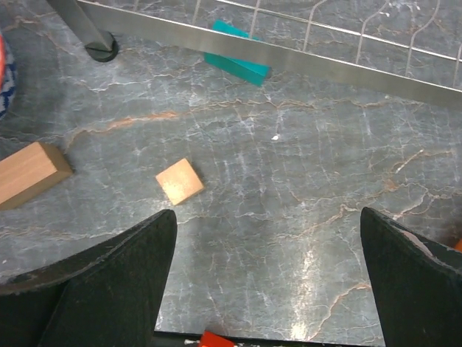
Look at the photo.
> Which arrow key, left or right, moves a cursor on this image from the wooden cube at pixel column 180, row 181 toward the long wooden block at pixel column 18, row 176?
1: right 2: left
2
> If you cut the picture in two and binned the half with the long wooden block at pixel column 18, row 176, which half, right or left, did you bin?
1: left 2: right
1
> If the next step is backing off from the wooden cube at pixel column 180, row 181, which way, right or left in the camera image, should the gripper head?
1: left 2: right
2
